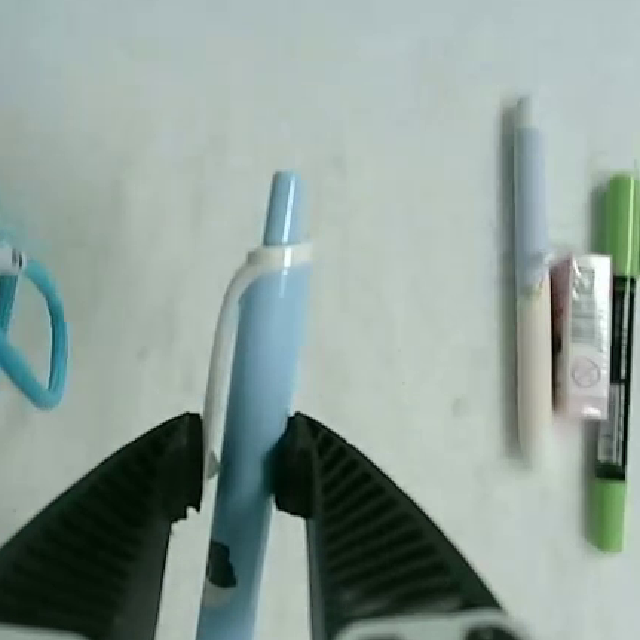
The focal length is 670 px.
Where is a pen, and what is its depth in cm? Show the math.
Location: (259, 339)
Edges: (204, 431), (276, 442)
Size in pixels = √((276 - 204)² + (442 - 431)²) = 73 px
True size ≈ 1.5 cm
Depth = focal length × true size / size in pixels = 670 × 1.5 / 73 = 13.8 cm
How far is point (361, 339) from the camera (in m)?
0.270
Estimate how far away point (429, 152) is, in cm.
28.3
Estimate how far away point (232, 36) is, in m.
0.292
